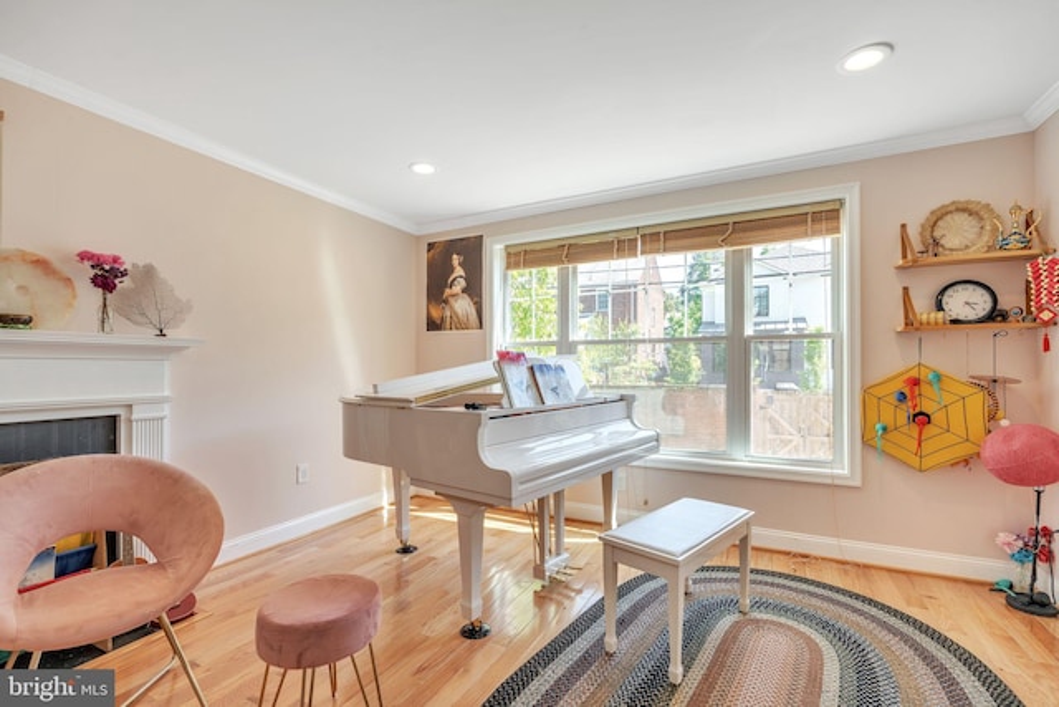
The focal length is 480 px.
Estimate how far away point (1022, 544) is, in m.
2.330
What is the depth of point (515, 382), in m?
2.301
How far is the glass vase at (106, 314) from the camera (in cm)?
227.9
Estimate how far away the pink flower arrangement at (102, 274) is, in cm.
222.5
